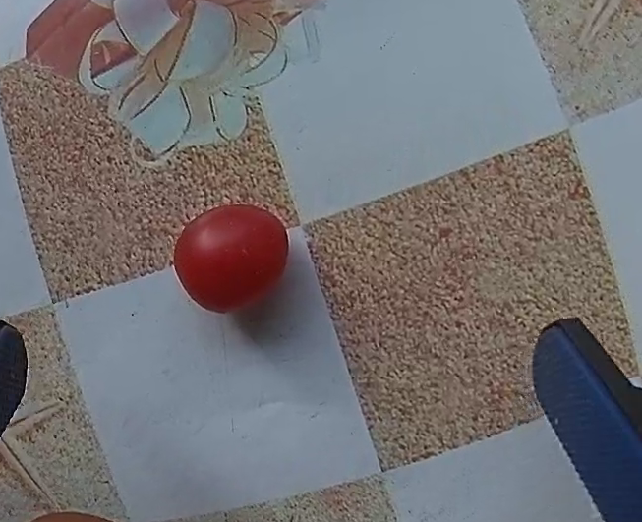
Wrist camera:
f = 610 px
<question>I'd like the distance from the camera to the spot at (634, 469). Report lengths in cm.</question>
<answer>around 7.5 centimeters</answer>
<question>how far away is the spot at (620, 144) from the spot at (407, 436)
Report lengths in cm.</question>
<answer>around 8.5 centimeters</answer>
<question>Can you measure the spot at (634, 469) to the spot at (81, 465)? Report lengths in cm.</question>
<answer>around 13.0 centimeters</answer>
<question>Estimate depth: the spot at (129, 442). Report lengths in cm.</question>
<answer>around 14.4 centimeters</answer>
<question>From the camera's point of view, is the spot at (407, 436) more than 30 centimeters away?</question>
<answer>no</answer>
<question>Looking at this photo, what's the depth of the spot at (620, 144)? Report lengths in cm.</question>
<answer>around 12.9 centimeters</answer>
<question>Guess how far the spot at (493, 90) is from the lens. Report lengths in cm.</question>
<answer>around 13.1 centimeters</answer>
